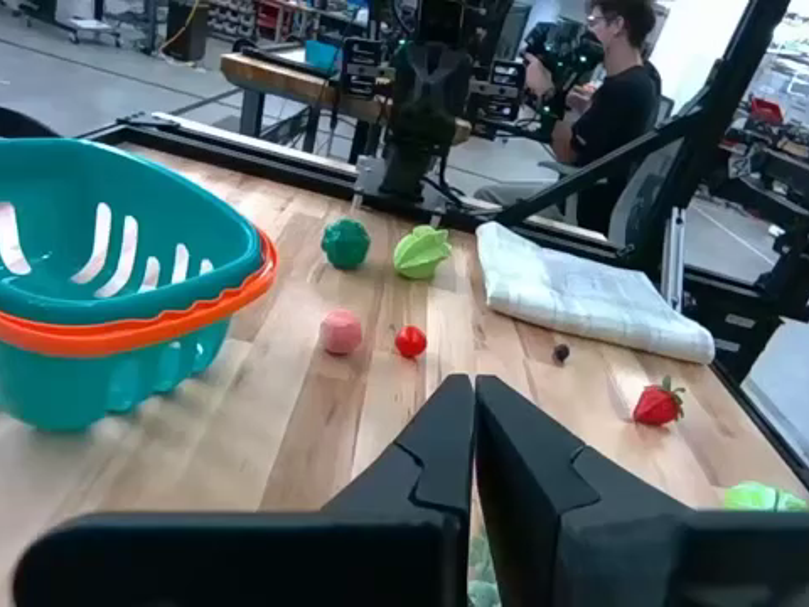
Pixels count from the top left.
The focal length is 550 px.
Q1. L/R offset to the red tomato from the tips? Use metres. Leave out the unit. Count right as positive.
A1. -0.03

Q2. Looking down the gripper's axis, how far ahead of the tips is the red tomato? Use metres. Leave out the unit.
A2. 0.31

